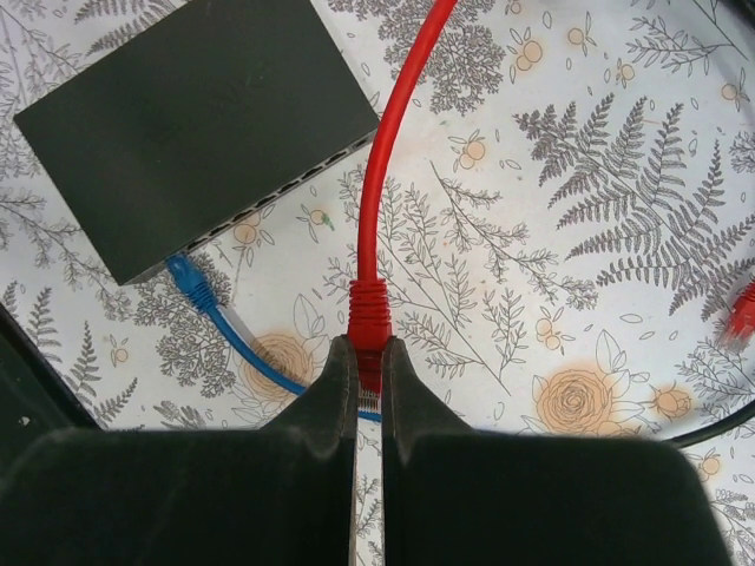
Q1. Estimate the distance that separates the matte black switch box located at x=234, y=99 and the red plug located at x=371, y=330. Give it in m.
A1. 0.152 m

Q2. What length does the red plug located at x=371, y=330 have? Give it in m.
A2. 0.033 m

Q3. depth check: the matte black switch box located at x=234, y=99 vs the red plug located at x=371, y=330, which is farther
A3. the matte black switch box

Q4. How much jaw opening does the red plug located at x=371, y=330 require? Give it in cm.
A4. 1.2 cm

